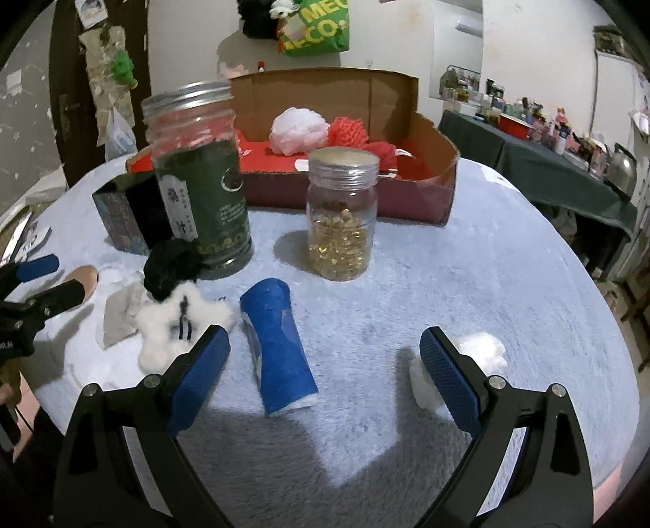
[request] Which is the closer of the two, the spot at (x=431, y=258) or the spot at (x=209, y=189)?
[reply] The spot at (x=209, y=189)
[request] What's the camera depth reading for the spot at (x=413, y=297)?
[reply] 15.0 cm
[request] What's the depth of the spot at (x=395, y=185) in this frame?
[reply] 18.8 cm
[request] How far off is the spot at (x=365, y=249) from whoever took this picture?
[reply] 15.8 cm
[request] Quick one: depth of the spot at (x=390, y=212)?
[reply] 21.5 cm
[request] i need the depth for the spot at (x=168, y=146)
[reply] 10.6 cm
